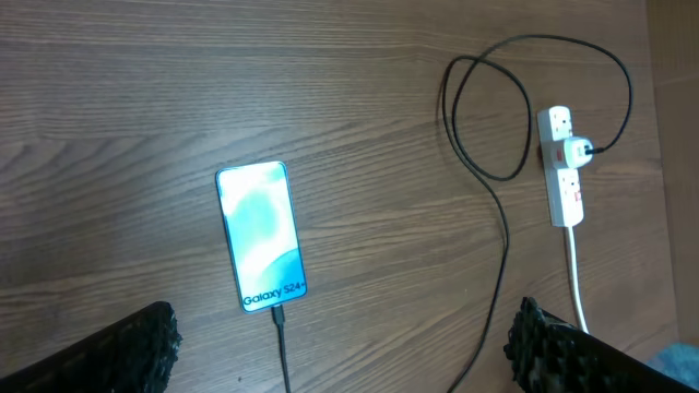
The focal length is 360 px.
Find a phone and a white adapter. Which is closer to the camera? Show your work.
Phone: pixel (253, 185), depth ≈ 39.0 cm
White adapter: pixel (564, 147), depth ≈ 57.1 cm
Compare the depths: 39.0 < 57.1
Closer: phone
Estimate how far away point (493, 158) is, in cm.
56.4
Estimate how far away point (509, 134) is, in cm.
58.1
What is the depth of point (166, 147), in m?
0.359
